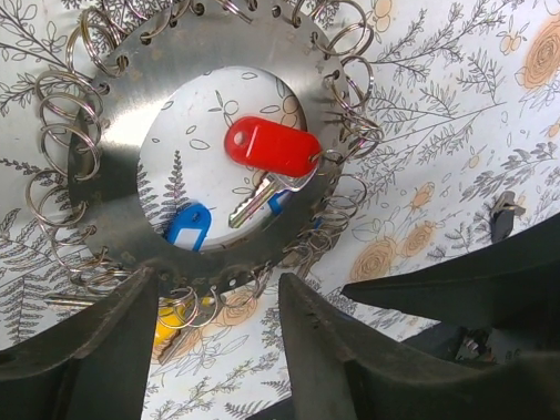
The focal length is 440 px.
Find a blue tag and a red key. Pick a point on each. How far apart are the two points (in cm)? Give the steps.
Blue tag: pixel (191, 223), depth ~ 20.1 cm
Red key: pixel (263, 144), depth ~ 19.5 cm
Difference across the image ~ 4.8 cm
Depth difference = 20.1 - 19.5 = 0.6 cm
Straight-line distance = sqrt(difference across the image**2 + depth difference**2) = sqrt(4.8**2 + 0.6**2) = 4.8 cm
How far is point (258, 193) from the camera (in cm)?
21.7
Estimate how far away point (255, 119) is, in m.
0.19
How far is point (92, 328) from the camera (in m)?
0.09
